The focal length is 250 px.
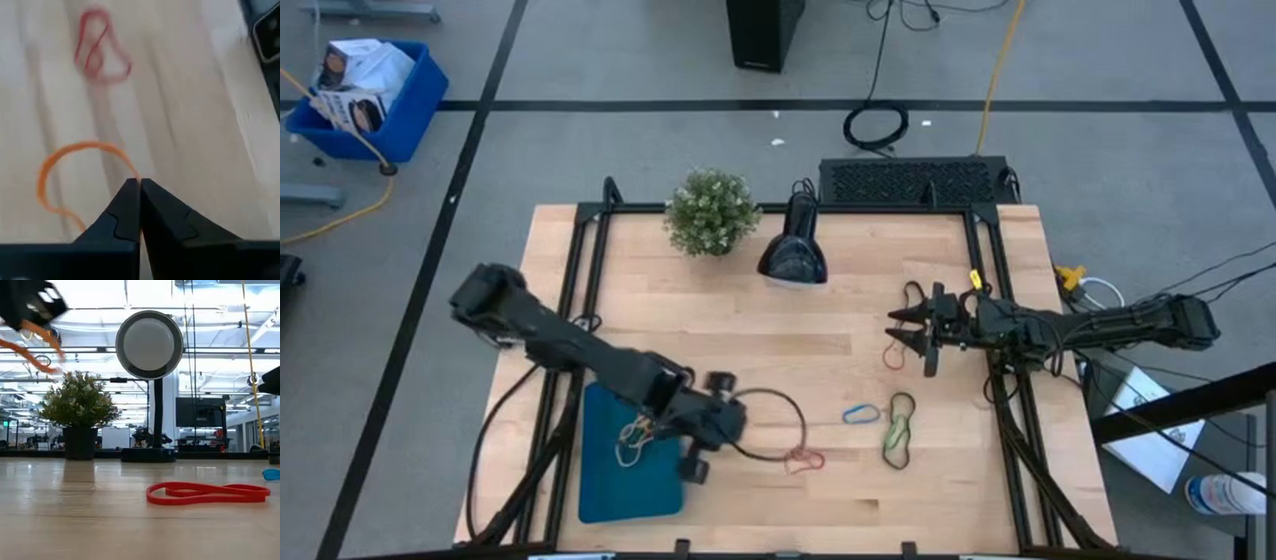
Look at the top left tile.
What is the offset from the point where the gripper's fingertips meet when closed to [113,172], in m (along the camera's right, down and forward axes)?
(-0.023, 0.010, 0.115)

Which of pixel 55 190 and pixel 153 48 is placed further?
pixel 153 48

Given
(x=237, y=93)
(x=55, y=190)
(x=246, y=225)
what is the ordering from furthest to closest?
(x=237, y=93) > (x=246, y=225) > (x=55, y=190)

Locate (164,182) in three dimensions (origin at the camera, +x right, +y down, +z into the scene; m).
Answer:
(0.022, 0.039, 0.233)

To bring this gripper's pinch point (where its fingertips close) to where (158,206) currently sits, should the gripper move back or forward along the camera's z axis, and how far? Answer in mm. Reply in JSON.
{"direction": "back", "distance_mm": 31}

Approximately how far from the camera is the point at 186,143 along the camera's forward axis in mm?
243

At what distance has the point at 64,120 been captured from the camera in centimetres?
22.4

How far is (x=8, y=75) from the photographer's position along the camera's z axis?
22.1 cm

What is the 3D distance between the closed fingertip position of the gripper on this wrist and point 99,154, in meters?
0.121

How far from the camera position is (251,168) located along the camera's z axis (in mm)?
251

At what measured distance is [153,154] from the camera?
0.771 feet

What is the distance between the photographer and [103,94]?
0.236 metres

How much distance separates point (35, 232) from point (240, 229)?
0.182m

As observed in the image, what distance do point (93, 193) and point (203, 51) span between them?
177 mm

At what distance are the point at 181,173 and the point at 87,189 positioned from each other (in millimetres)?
87

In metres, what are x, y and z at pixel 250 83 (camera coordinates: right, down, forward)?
(0.110, -0.057, 0.266)

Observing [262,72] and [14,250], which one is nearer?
[14,250]

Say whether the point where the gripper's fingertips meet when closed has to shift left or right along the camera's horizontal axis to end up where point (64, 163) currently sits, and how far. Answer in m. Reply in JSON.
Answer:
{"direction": "left", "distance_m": 0.066}

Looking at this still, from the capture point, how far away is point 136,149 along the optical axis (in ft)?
0.764

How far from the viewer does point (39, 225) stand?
8.08 inches

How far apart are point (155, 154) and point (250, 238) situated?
0.115 meters

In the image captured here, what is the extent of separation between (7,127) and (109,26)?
0.452ft

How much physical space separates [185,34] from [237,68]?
0.062 meters

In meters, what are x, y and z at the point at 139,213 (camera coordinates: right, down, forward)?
(0.000, 0.022, 0.076)

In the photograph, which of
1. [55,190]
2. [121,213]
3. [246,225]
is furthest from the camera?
[246,225]

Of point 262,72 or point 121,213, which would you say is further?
point 262,72

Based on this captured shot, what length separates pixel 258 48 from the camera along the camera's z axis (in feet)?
0.884
